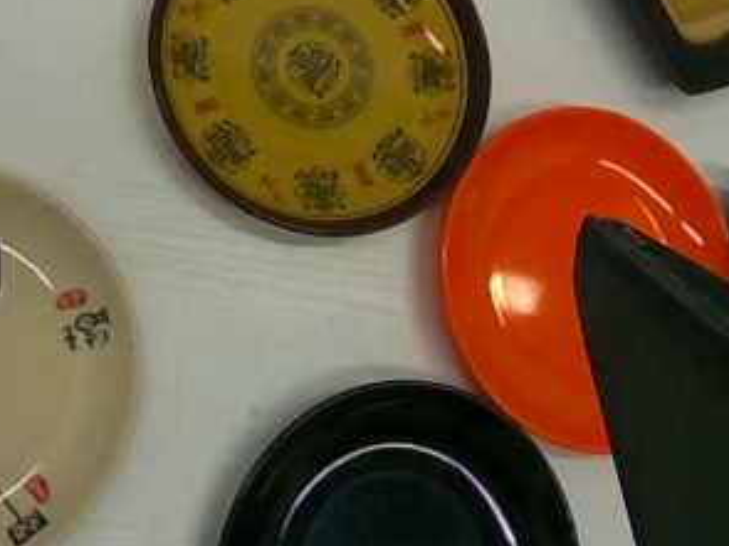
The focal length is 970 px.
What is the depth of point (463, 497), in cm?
38.5
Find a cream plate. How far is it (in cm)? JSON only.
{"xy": [48, 428], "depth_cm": 34.6}
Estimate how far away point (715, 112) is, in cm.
47.4
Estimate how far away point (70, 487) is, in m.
0.341
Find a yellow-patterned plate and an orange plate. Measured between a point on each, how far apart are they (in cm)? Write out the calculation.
Yellow-patterned plate: at (317, 38), depth ~ 41.7 cm
Orange plate: at (564, 166), depth ~ 43.6 cm
Gap across the image ~ 12.5 cm
Depth gap = 43.6 - 41.7 = 1.9 cm
Distance = sqrt(gap across the image**2 + depth gap**2) = sqrt(12.5**2 + 1.9**2) = 12.6 cm
